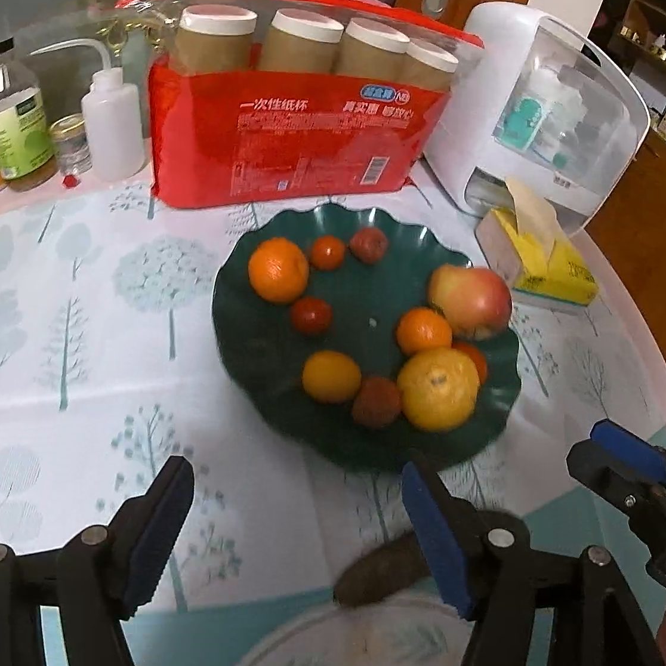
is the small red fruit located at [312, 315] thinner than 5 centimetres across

yes

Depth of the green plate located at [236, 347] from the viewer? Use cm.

Approximately 22.9 centimetres.

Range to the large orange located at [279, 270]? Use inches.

Somewhere near 9.6 inches.

